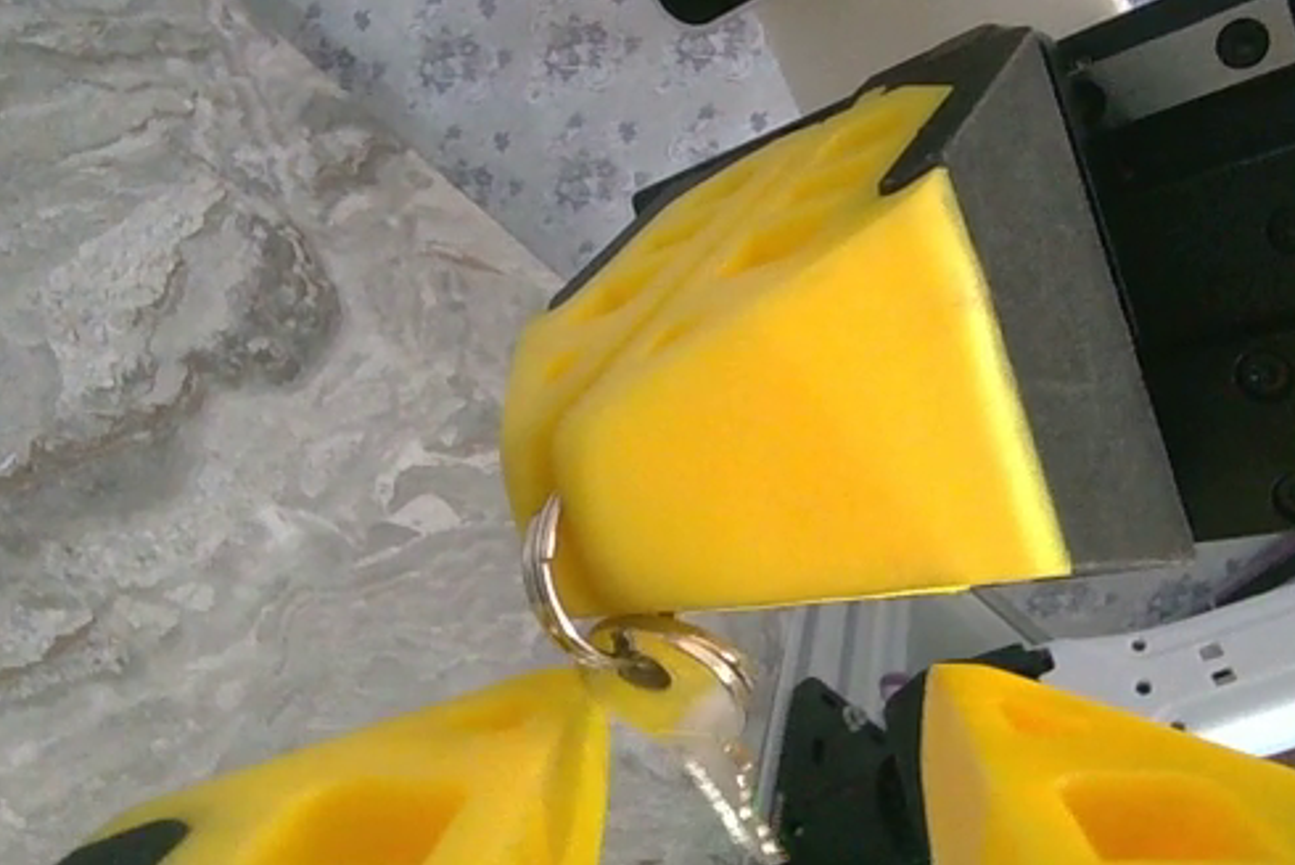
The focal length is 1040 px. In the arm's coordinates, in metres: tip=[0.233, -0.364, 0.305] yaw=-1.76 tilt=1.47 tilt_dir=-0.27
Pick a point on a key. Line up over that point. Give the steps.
Key: at (680, 686)
Spot straight below the gripper: (764, 722)
Offset right in the image ≈ -0.014 m
Offset up in the image ≈ -0.007 m, after correcting for the viewing angle (in raw pixels, the point is above the landing spot)
Image right, in the arm's axes = (cos(yaw), sin(yaw)) = (cos(-1.76), sin(-1.76)) = (-0.188, -0.982)
Image up, in the arm's axes = (-sin(yaw), cos(yaw)) = (0.982, -0.188)
Move = offset right * image right + offset up * image up = -0.014 * (-0.188, -0.982) + (-0.007) * (0.982, -0.188) = (-0.004, 0.015) m
Target = tip + move = (0.233, -0.364) + (-0.004, 0.015) = (0.229, -0.349) m
Distance to move = sqrt((-0.004)^2 + 0.015^2) = 0.016 m
Lined up to begin with (within 0.02 m)? 0.016 < 0.02, so yes
